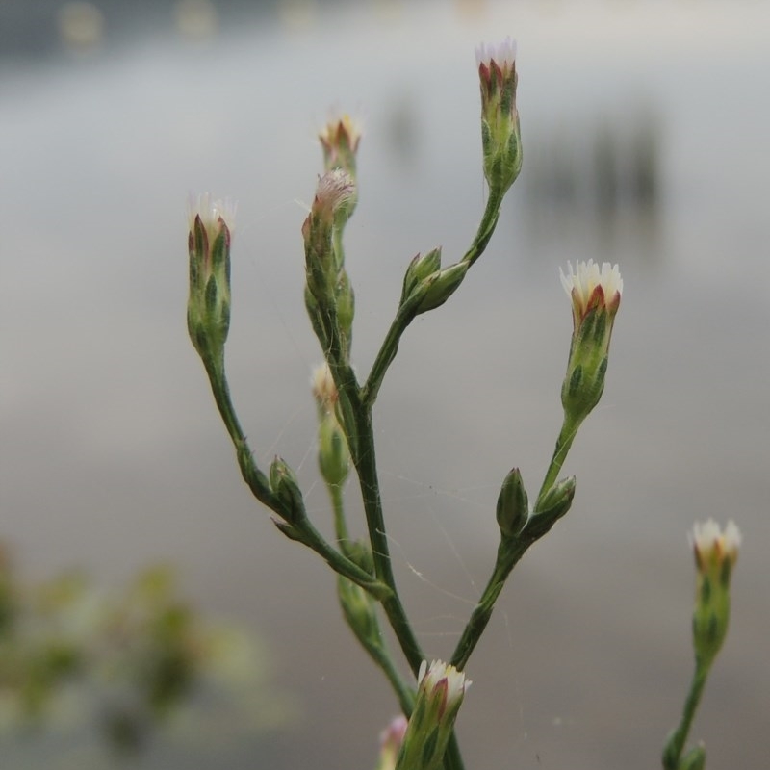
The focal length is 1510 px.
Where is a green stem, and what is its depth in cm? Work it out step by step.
Position in the image: (269, 497)
Edge pixels: (203, 362), (378, 599)
Size in pixels = sqrt((378 - 203)**2 + (599 - 362)**2) = 295 px
Actual size ~ 1.2 cm
Depth = focal length * actual size / size in pixels = 1510 * 1.2 / 295 = 6.1 cm
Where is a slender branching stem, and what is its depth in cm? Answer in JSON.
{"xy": [558, 455], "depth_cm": 6.6}
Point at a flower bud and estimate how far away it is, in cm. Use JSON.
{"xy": [210, 272], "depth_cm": 6.7}
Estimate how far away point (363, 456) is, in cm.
6.3
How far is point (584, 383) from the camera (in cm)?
6.7
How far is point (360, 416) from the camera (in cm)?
6.3
